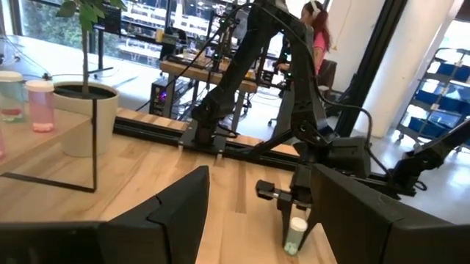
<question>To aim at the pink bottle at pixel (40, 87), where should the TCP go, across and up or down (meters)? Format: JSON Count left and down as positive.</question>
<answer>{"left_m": 0.251, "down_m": -0.011}</answer>
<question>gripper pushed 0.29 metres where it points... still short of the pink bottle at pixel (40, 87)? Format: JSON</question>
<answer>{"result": false}</answer>
